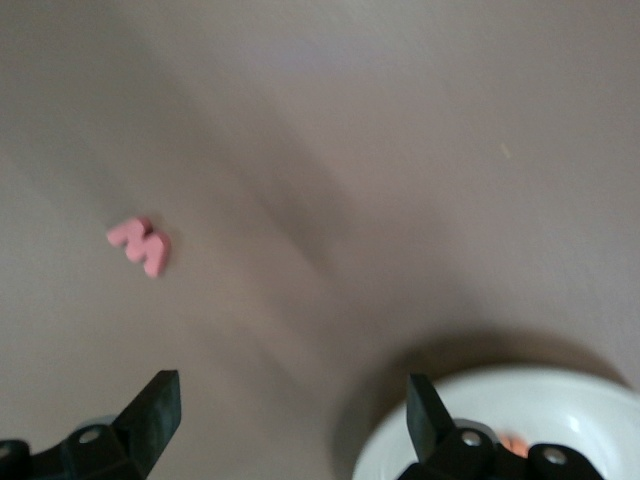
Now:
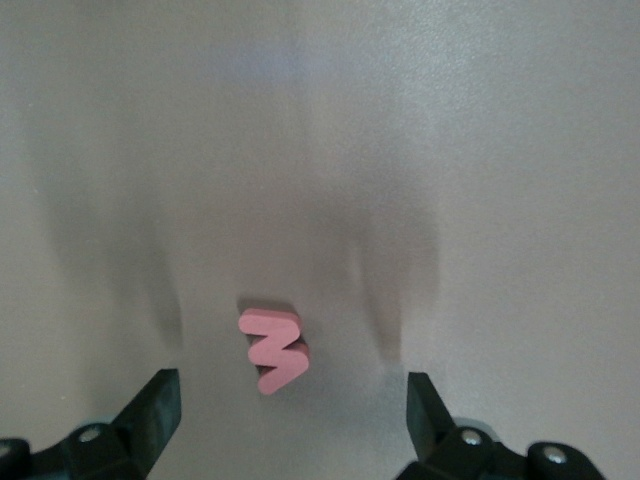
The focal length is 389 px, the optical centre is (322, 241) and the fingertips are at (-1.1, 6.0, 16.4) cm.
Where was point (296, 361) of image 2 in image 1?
[155, 245]
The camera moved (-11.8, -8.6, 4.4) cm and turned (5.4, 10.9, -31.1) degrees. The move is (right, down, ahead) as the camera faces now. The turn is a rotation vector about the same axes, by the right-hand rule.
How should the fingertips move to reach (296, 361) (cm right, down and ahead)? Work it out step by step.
In image 1: (155, 245)
Lens distortion: small
Without the rotation = (155, 245) rotated by (-5.4, -10.9, 31.1) degrees = (78, 166)
Disparity in x = 78 - 296 = -218 px
Pixels from centre = 78 - 322 = -244 px
Depth = (focal length · move right - pixels from centre · move ahead) / disparity = (389 · (-11.8) - (-244) · 4.4) / (-218) = (-4590.2 - (-1073.6)) / (-218) = -3516.6 / (-218) = 16.1 cm
Right of the camera = (x - centre x) · depth / focal length = (296 - 322) · 16.1 / 389 = -1.1 cm
Down from the camera = (y - centre y) · depth / focal length = (361 - 241) · 16.1 / 389 = 5.0 cm
Offset = (right, down, depth) - fingertips = (-1.1, 5.0, 16.1) - (-1.1, 6.0, 16.4) = (0.0, -1.0, -0.3) cm
Between the fingers? maybe
